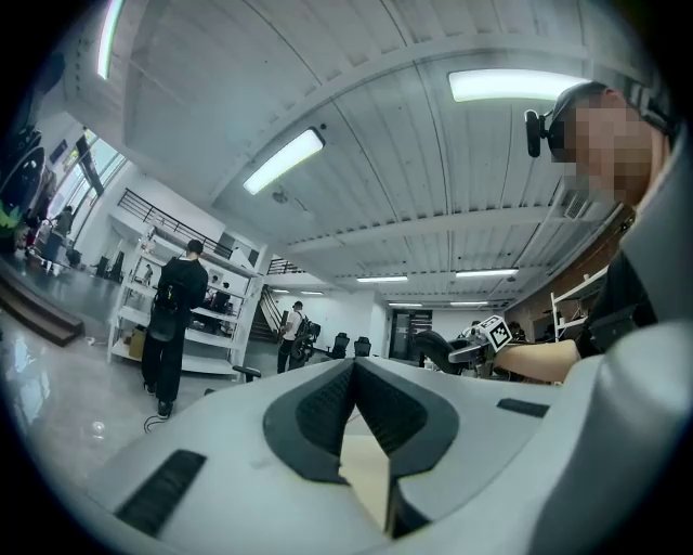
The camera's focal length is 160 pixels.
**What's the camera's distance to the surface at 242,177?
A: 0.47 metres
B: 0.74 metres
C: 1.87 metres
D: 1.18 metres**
C

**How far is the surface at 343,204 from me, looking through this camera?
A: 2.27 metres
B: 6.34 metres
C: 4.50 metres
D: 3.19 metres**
A

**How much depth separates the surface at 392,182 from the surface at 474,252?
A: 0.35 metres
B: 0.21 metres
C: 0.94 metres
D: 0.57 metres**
C

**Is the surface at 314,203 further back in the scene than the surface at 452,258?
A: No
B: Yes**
A

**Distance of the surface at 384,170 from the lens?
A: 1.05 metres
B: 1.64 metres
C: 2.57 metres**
B

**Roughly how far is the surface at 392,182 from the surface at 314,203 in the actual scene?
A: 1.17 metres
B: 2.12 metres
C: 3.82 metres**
A

